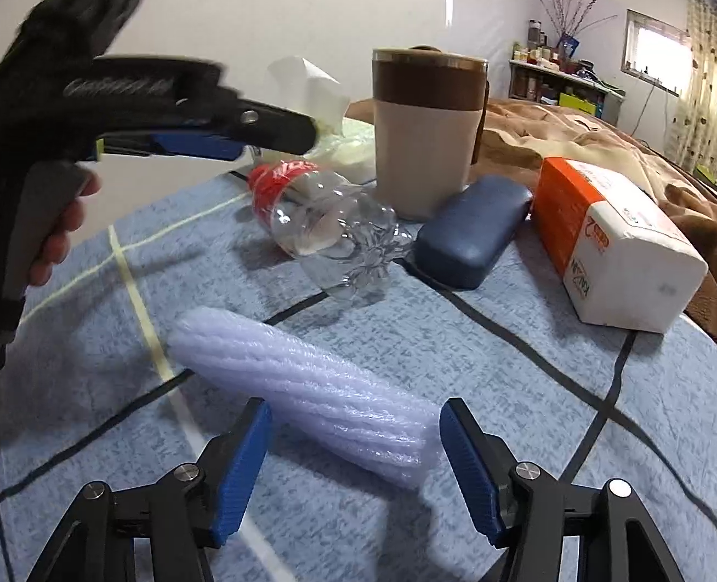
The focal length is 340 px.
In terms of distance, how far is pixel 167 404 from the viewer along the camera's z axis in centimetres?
14.3

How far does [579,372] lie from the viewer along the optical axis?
0.15 meters

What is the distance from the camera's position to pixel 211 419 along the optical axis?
13.8cm

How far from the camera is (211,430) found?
13.4 cm

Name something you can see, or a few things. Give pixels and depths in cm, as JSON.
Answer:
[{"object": "white foam wrap", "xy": [306, 391], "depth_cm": 12.1}]

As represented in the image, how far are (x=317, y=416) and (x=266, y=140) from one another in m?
0.10

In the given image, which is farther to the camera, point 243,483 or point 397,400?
point 397,400

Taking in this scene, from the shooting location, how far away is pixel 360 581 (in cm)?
8.7

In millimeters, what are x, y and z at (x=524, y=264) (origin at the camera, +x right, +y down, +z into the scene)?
(120, -21, 224)

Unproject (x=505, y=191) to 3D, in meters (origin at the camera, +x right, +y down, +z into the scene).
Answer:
(0.123, -0.085, 0.256)

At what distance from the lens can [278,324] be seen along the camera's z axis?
7.23 inches

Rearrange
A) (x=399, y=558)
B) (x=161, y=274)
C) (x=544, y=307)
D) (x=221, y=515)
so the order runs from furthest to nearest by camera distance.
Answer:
(x=161, y=274) > (x=544, y=307) > (x=399, y=558) > (x=221, y=515)

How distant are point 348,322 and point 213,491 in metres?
0.13

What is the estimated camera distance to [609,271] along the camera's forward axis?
15.6 cm

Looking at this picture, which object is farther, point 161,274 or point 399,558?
point 161,274

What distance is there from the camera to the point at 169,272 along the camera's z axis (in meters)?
0.22

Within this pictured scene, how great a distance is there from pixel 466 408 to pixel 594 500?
5.4cm

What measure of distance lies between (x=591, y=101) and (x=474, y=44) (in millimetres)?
817
